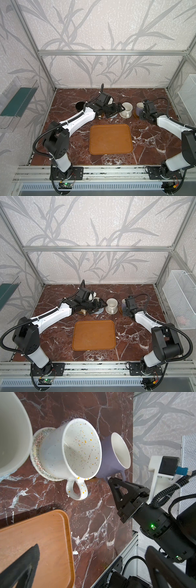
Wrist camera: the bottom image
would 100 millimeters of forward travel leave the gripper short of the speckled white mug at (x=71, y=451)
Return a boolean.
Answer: True
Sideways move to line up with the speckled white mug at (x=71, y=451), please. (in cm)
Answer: My estimate is 4.5 centimeters to the left.
